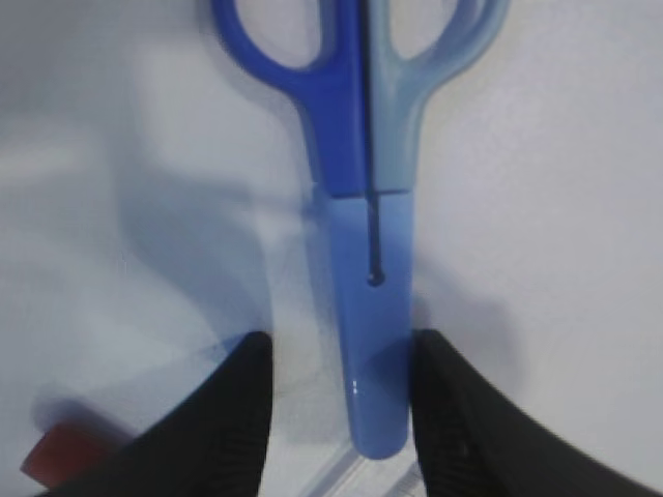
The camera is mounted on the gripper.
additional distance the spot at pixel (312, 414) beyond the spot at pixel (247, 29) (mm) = 31
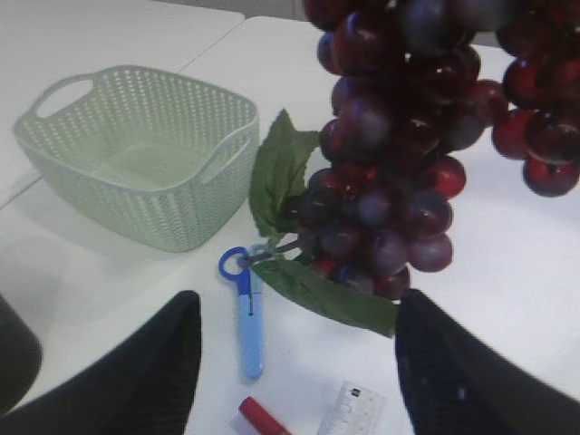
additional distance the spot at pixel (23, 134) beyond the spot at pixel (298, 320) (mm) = 59
